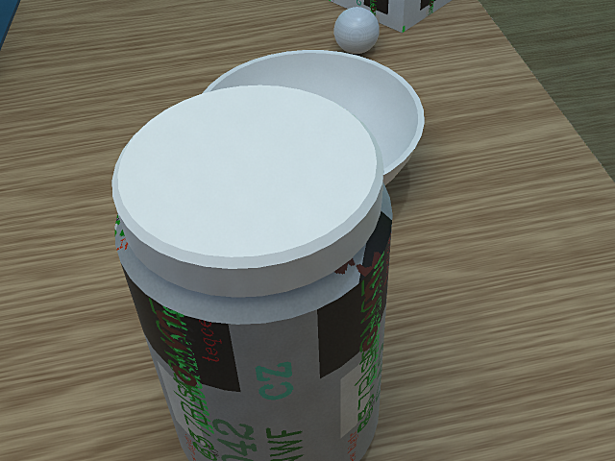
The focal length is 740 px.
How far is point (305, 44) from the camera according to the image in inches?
19.05

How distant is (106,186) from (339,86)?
139 millimetres

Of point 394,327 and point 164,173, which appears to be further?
point 394,327

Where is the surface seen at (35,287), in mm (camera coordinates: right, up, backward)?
(-128, -27, -348)

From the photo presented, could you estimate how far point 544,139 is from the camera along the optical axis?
0.410 meters

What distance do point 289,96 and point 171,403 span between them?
109 mm

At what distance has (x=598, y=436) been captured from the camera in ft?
0.939

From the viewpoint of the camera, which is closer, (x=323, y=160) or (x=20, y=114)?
(x=323, y=160)

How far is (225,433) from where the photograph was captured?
0.234m

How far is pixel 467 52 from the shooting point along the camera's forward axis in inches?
18.56

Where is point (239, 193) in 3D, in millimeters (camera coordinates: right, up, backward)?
(-18, 10, -194)

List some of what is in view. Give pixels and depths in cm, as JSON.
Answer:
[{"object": "ball", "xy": [356, 30], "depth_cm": 45.3}]

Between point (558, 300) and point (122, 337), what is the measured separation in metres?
0.195

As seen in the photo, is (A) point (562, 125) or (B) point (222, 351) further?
(A) point (562, 125)

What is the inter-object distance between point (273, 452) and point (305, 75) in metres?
0.236

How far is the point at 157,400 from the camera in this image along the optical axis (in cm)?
30.4

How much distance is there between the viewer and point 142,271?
199 millimetres

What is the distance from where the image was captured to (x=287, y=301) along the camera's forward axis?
0.190 meters
